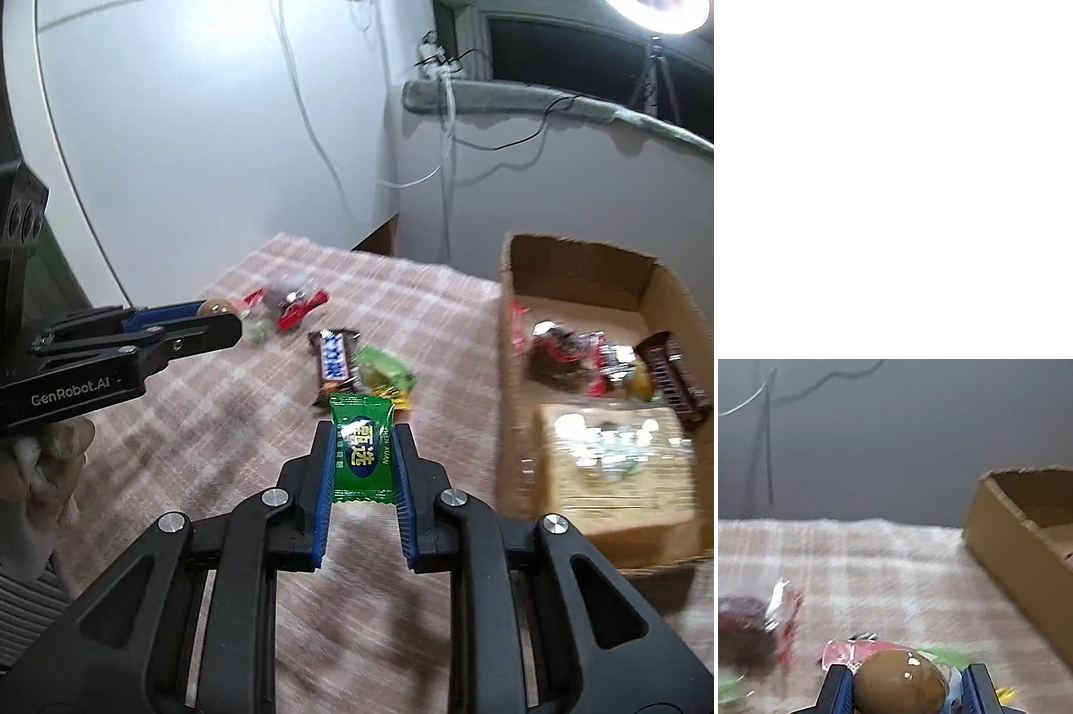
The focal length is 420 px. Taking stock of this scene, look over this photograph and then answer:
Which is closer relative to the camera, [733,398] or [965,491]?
[733,398]

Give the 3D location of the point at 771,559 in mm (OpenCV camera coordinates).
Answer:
(-89, 16, 290)

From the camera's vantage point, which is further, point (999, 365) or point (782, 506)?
point (782, 506)

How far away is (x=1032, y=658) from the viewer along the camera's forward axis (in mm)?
263

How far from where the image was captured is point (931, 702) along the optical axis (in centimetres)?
10.8

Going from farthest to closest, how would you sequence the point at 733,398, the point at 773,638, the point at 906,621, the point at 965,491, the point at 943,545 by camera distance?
the point at 965,491, the point at 733,398, the point at 943,545, the point at 906,621, the point at 773,638

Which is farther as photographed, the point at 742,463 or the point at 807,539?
the point at 742,463

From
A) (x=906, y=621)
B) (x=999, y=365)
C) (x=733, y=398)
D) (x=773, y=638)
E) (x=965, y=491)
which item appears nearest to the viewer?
(x=773, y=638)

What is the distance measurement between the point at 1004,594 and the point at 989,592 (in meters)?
0.012

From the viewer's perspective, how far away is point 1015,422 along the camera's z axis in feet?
2.498

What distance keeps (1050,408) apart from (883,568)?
2.015 feet

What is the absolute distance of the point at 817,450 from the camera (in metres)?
0.728

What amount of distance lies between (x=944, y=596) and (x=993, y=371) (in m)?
0.546

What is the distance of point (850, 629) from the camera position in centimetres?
25.4

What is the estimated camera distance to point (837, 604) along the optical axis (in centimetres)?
27.0

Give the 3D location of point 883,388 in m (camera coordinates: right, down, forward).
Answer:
(-0.022, -0.255, 0.684)

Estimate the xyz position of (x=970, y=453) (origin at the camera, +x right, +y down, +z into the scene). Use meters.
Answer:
(0.143, -0.162, 0.784)

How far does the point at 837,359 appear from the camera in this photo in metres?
0.642

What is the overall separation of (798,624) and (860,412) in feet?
1.734

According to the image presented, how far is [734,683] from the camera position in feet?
0.671

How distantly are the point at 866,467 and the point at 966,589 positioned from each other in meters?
0.500

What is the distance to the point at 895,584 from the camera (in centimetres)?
29.5

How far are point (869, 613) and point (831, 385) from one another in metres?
0.511
